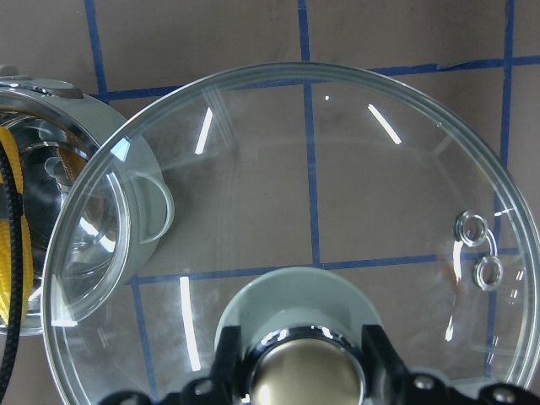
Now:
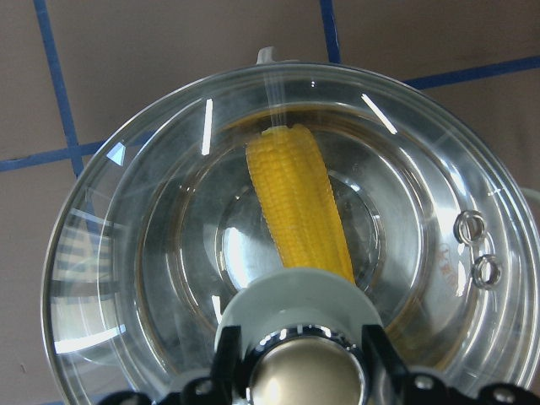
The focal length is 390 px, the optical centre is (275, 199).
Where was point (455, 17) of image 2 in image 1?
[181, 49]
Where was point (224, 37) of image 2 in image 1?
[16, 45]
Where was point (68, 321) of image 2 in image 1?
out of view
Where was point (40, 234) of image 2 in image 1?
out of view
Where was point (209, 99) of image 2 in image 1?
out of view
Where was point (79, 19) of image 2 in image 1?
out of view
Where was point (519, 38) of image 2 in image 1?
[227, 69]
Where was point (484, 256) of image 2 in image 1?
moved
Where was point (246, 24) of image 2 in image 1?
[31, 38]
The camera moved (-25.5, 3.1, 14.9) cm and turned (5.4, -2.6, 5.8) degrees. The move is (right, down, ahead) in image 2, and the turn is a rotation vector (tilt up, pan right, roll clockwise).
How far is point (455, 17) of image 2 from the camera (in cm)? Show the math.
Match in image 1: (181, 49)
Lens distortion: small
With the camera's turn undone = (181, 49) rotated by (-5.4, 2.6, -5.8) degrees = (190, 100)
Shift in x = 190 - 455 = -265 px
Pixels from centre = 190 - 275 = -85 px
Depth = (focal length * move right - pixels from centre * move ahead) / shift = (390 * (-25.5) - (-85) * 14.9) / (-265) = (-9945 - (-1266.5)) / (-265) = -8678.5 / (-265) = 32.7 cm
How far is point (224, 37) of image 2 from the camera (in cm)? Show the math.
Match in image 1: (16, 45)
Lens distortion: small
With the camera's turn undone = (16, 45) rotated by (-5.4, 2.6, -5.8) degrees = (36, 114)
Shift in x = 36 - 224 = -188 px
Pixels from centre = 36 - 275 = -239 px
Depth = (focal length * move right - pixels from centre * move ahead) / shift = (390 * (-25.5) - (-239) * 14.9) / (-188) = (-9945 - (-3561.1)) / (-188) = -6383.9 / (-188) = 34.0 cm
